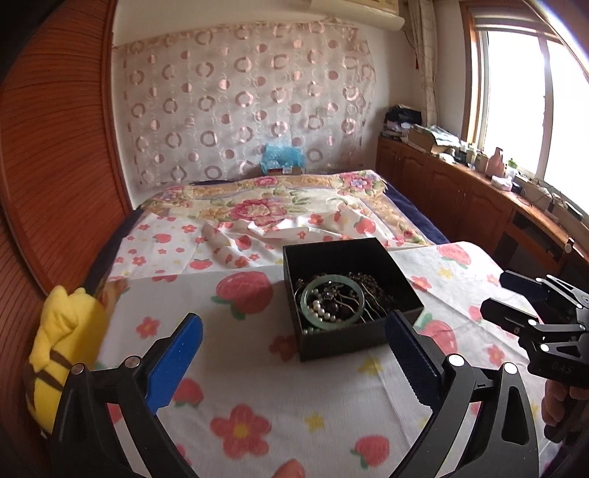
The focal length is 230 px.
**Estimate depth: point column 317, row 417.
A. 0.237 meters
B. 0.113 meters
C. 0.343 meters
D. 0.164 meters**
D

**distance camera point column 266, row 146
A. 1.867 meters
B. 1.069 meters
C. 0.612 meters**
A

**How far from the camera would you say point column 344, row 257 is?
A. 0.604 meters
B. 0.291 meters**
B

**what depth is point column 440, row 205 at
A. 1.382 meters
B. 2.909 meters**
A

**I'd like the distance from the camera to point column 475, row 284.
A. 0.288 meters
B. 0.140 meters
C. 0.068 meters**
A

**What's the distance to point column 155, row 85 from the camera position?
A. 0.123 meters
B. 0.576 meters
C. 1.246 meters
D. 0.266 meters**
C

